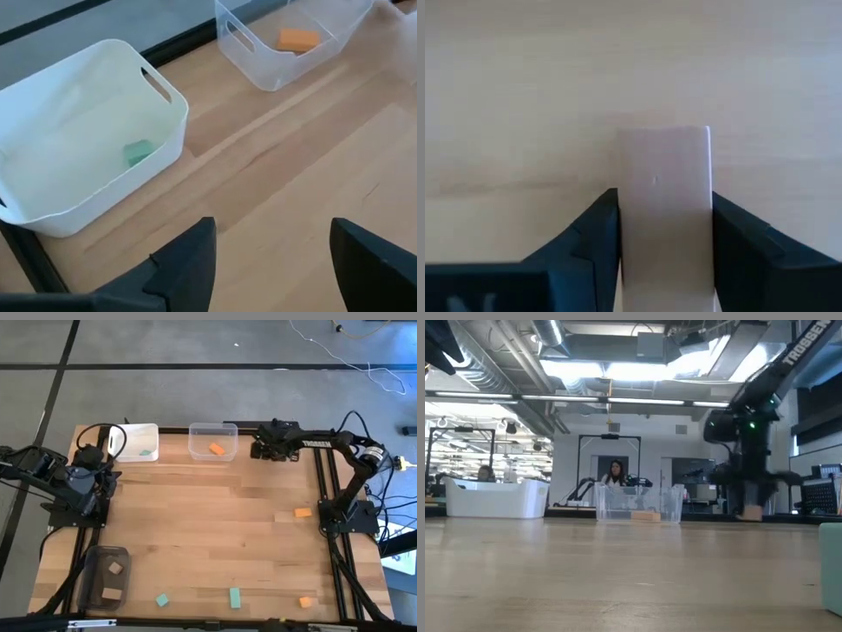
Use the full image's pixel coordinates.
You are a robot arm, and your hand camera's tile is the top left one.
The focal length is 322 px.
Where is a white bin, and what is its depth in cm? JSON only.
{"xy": [69, 138], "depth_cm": 36.5}
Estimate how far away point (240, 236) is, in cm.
35.1
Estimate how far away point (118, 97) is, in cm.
39.5
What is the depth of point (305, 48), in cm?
48.1
